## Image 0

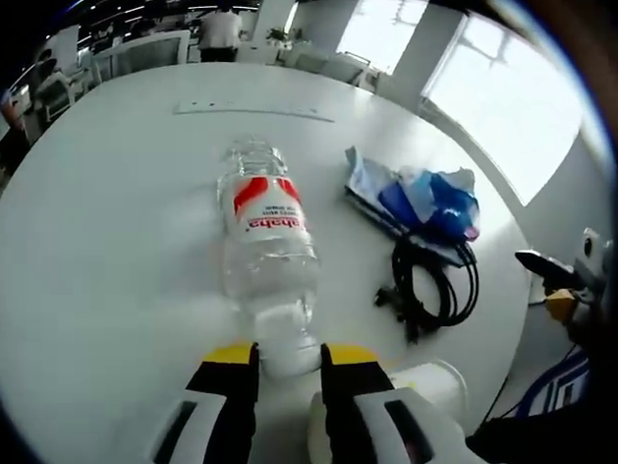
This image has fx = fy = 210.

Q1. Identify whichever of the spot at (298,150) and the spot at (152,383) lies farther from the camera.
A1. The more distant is the spot at (298,150).

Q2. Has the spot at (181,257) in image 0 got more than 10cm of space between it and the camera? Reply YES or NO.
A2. YES

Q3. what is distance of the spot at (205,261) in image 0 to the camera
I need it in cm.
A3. About 15.4cm from the camera.

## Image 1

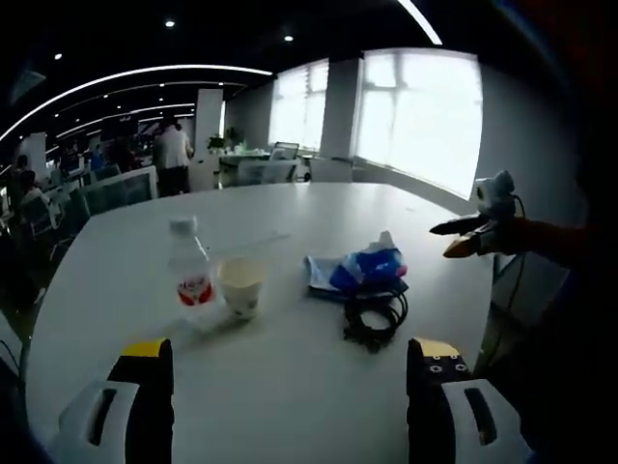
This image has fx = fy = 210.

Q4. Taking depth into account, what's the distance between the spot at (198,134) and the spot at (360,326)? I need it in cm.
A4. Approximately 526.3cm.

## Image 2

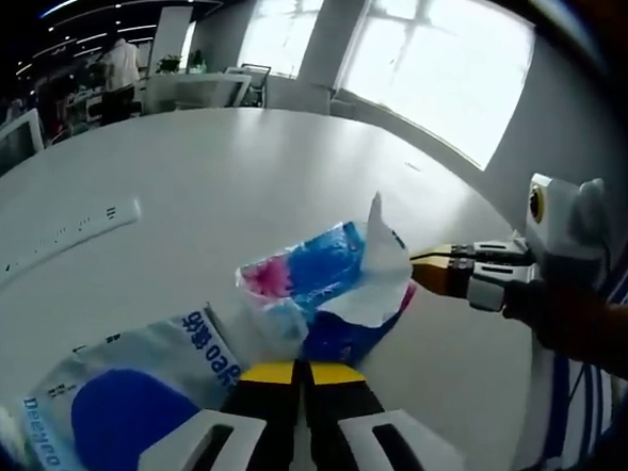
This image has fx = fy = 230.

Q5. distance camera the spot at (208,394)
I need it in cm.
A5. It's about 11.9cm away.

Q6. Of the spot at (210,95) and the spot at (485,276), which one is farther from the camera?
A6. The spot at (210,95) sits farther back.

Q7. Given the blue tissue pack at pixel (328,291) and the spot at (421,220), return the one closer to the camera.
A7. It's the blue tissue pack at pixel (328,291).

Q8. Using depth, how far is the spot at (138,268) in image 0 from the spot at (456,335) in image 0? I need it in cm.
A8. Just about 32.8cm.

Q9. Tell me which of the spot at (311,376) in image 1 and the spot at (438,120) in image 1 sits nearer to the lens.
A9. The spot at (311,376) in image 1.

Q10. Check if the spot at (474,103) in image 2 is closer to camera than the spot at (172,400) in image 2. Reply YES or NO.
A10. NO

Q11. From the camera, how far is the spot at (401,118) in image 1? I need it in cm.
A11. About 196.5cm.

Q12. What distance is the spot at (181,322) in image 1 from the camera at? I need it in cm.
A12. It's roughly 28.6cm from the lens.

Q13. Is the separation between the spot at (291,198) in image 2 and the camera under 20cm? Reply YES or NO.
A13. NO

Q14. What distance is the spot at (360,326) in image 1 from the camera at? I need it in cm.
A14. Depth: 30.6cm.

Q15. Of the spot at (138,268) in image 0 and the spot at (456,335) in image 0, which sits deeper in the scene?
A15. The spot at (456,335) in image 0, it's more distant.

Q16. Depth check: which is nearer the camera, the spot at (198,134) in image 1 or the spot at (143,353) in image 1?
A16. Going with the spot at (143,353) in image 1.

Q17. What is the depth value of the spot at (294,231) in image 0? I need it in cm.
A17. It's roughly 12.0cm from the lens.

